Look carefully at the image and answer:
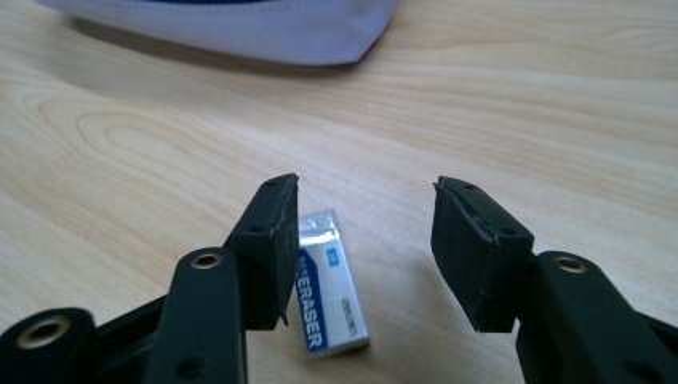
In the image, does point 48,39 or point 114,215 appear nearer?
point 114,215

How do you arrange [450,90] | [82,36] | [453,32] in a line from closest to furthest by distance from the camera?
[450,90]
[453,32]
[82,36]

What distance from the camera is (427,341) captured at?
103mm

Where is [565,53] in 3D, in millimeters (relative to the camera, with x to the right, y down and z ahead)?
(109, -66, 165)

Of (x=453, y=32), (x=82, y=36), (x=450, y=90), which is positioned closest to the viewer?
(x=450, y=90)

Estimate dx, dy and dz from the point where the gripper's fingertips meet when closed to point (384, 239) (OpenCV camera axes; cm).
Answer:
(0.7, 1.0, 1.0)

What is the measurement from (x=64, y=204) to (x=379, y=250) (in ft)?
0.43

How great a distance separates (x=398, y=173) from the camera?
13.7 centimetres

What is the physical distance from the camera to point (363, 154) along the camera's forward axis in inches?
5.65

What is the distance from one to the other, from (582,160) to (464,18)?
0.10 m

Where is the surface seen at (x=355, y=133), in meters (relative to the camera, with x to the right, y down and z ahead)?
(0.007, -0.025, 0.150)

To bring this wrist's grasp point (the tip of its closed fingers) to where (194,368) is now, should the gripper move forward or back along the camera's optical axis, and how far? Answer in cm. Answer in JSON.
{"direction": "back", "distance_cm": 6.6}

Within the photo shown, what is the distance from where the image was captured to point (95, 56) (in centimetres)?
20.2

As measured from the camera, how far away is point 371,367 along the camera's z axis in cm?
10.1

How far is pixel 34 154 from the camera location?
162 millimetres

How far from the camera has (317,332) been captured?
0.332ft

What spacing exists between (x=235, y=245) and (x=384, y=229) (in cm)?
6.5

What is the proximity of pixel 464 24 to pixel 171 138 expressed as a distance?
16.0 centimetres

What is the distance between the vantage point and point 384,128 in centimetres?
15.0

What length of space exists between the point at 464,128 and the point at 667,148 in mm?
75

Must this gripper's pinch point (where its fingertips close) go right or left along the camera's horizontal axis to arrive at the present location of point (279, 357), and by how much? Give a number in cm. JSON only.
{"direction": "left", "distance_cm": 2.7}

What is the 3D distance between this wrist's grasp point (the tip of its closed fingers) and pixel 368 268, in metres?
0.02

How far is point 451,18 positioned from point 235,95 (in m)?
0.12

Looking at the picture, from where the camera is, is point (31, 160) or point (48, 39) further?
point (48, 39)

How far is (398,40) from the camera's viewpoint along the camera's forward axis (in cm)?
18.2

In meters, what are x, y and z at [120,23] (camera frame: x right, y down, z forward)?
(-0.107, -0.083, 0.170)

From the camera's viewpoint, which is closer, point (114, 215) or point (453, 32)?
point (114, 215)
